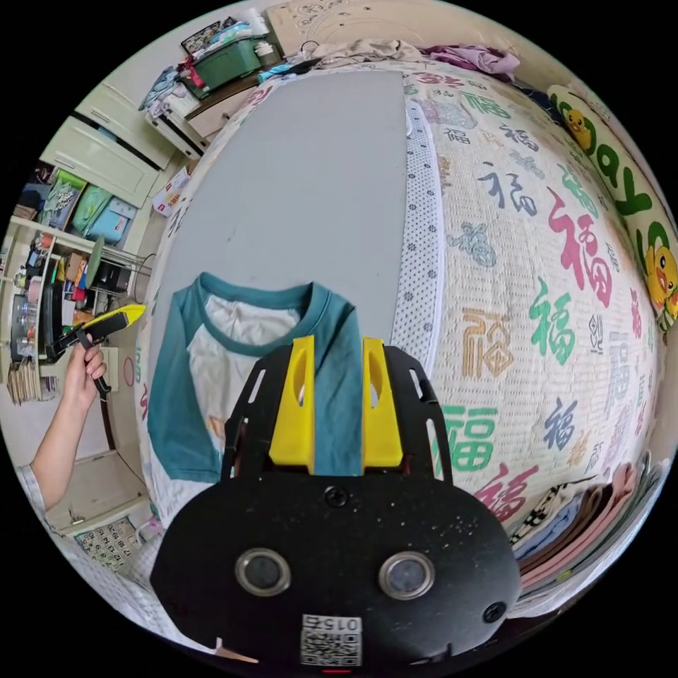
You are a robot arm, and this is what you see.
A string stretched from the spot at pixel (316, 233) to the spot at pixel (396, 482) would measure 29.7 centimeters.
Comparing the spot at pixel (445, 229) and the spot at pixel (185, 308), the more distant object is the spot at pixel (185, 308).
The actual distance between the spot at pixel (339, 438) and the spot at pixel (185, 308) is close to 34.6 centimeters.
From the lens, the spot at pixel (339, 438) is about 23.6 centimeters away.
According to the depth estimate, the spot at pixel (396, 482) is 4.8 centimeters from the camera.
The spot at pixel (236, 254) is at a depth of 28.5 centimeters.
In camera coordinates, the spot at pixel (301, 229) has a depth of 26.6 centimeters.
